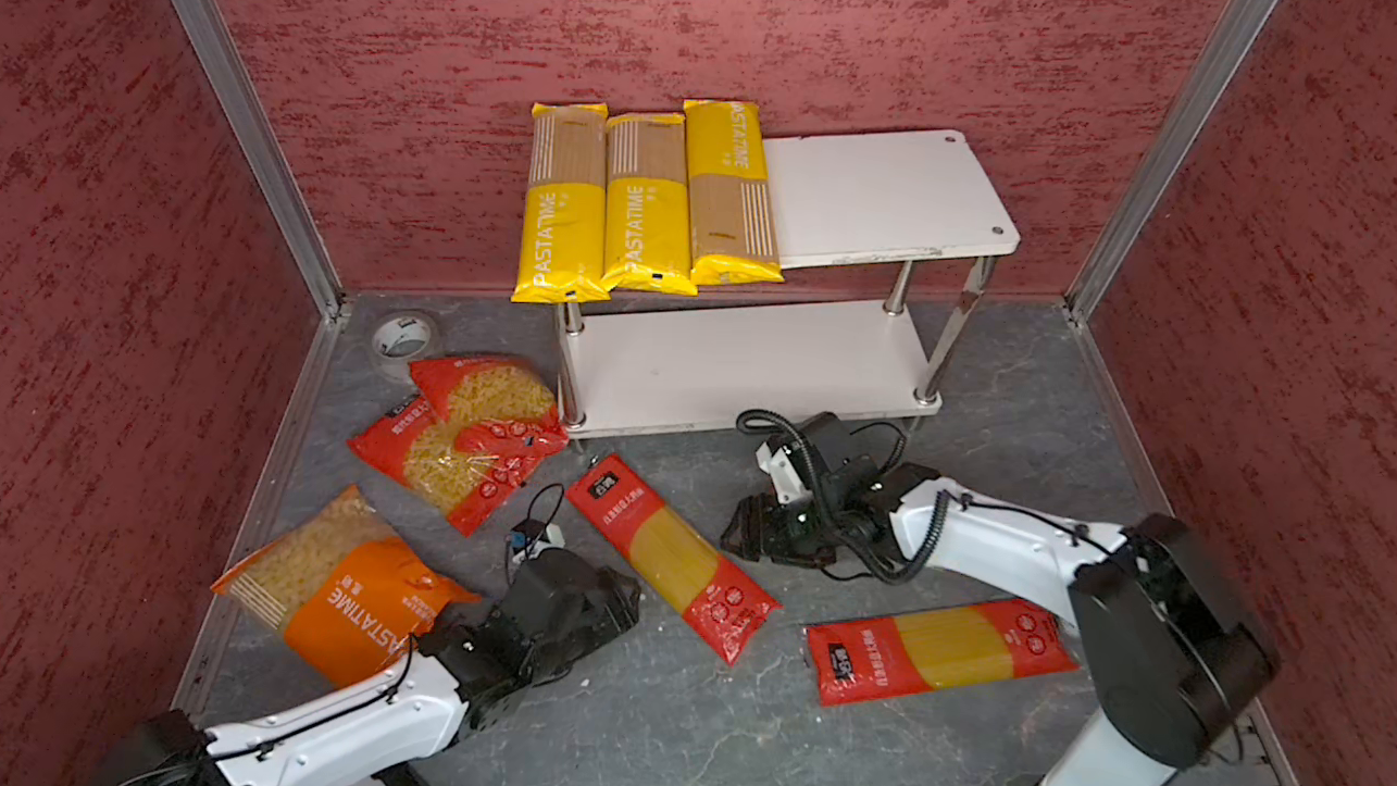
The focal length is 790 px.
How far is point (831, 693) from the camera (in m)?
0.84
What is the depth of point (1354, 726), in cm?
78.0
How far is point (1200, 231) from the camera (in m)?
1.00
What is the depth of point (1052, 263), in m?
1.22
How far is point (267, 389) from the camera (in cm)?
109.2
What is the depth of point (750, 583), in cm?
92.8
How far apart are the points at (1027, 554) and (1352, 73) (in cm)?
65.2
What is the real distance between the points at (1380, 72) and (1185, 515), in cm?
55.3
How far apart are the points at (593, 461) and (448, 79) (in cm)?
51.1
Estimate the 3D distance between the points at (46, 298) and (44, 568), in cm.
24.0
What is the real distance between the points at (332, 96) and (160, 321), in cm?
34.9
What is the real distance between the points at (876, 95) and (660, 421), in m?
0.49
